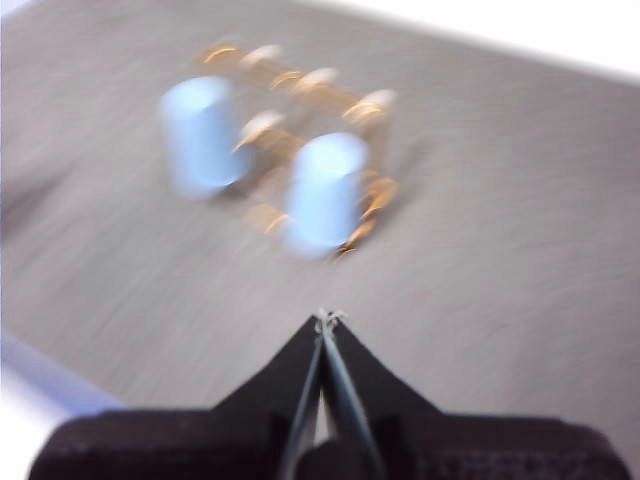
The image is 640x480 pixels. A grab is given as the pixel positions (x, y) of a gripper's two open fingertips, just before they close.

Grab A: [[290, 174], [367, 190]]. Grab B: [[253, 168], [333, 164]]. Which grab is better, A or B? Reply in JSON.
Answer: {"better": "A", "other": "finger_hits_object"}

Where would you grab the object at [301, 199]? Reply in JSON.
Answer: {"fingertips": [[289, 168], [370, 191]]}

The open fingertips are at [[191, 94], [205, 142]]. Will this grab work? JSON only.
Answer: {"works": true}

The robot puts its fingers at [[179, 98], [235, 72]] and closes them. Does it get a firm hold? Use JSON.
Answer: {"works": false, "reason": "misses"}

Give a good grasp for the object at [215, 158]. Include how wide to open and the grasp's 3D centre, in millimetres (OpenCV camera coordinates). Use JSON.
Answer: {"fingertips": [[173, 132], [230, 100]], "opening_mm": 75, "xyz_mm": [-136, -133, 491]}

